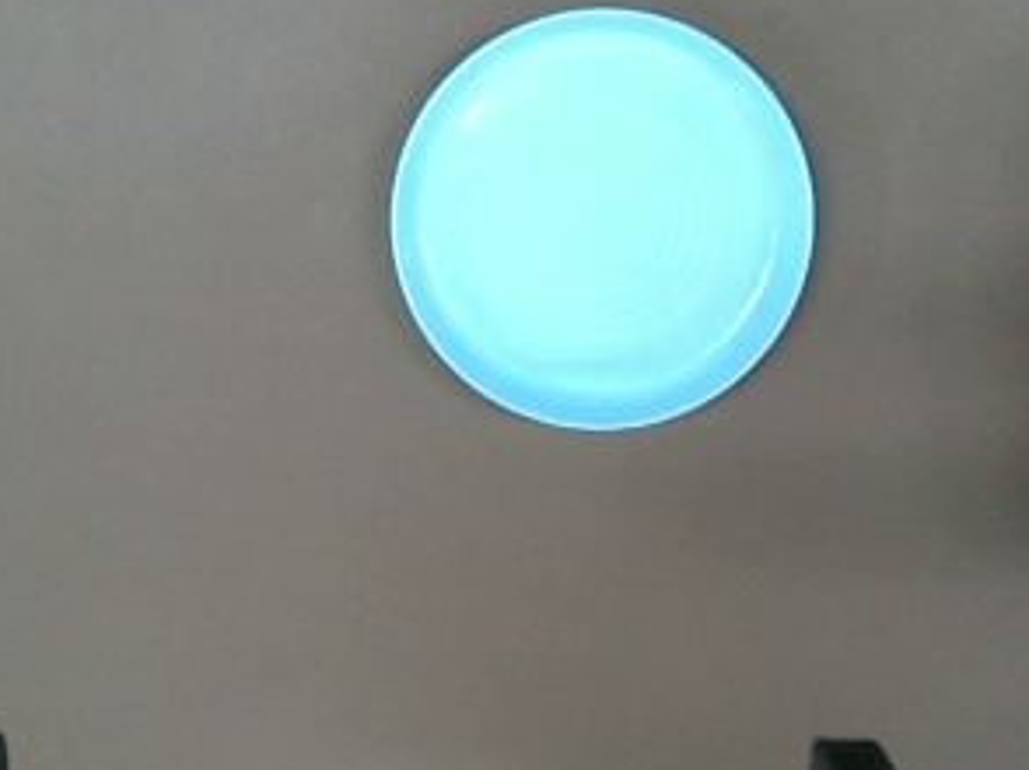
**Question:** how far away is the blue plate from the camera in this shot
**Answer:** Maybe 607 mm.

**Question:** From this photo, how wide is the blue plate?
**Answer:** Looks like 186 mm.

